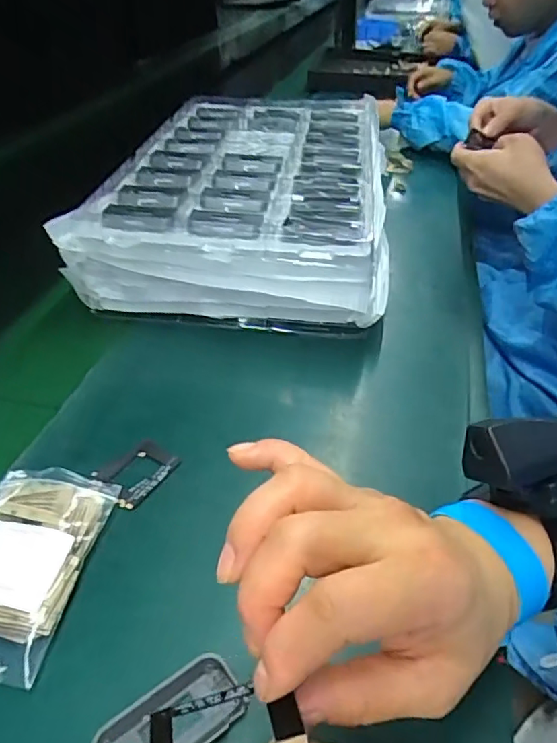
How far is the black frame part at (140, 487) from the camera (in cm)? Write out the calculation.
Edges: (117, 506), (173, 455)
Actual span ≈ 5.8 cm
Apparent span = √((173 - 117)² + (506 - 455)²) = 76 px
Focal length ≈ 530 px
Distance from the camera = focal length × actual span / apparent span = 530 × 5.8 / 76 = 40.4 cm
